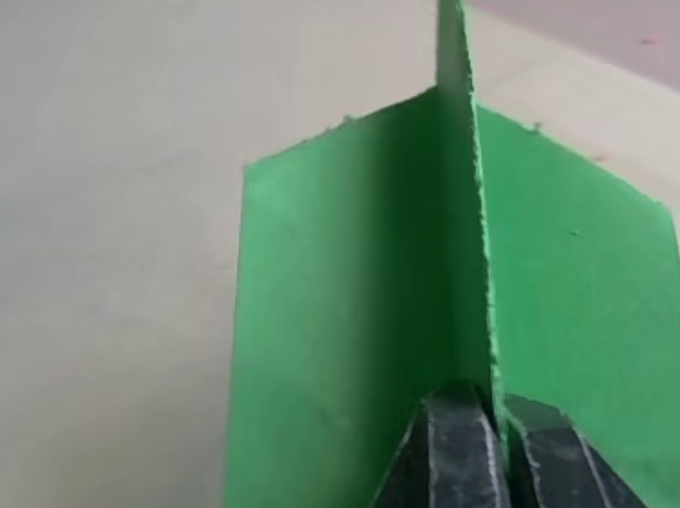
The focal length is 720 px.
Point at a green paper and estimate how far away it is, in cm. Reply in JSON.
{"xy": [383, 294], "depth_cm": 11.8}
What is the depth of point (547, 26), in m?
0.315
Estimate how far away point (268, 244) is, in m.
0.129
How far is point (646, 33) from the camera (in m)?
0.309
